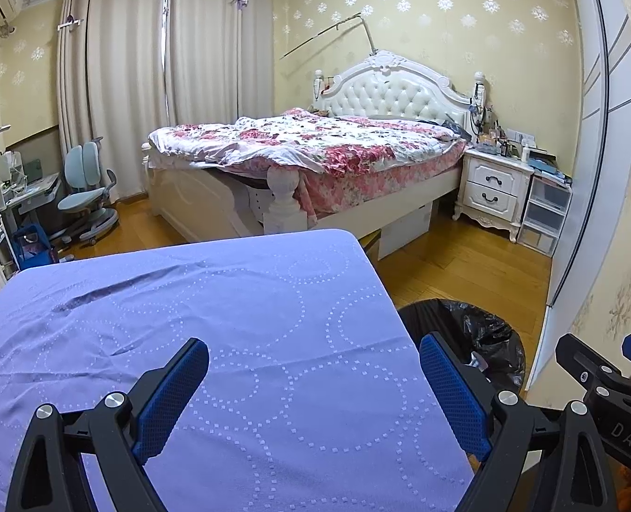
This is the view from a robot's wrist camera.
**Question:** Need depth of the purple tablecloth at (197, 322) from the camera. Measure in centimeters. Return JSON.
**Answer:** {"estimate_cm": 31}

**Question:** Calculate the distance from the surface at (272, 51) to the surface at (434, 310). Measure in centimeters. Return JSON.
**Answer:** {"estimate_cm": 370}

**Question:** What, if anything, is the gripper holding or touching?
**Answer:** Nothing

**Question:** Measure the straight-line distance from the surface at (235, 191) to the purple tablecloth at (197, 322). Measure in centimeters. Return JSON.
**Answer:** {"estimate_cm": 81}

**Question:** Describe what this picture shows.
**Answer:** A bedroom with a floral-covered bed, a white nightstand, a desk chair and a bin, seen past robot grippers above a table with a purple cloth.

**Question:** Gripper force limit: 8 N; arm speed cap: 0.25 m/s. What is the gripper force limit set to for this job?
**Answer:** The gripper force limit is 8 N.

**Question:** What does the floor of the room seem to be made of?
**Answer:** Wood or wood-look boards

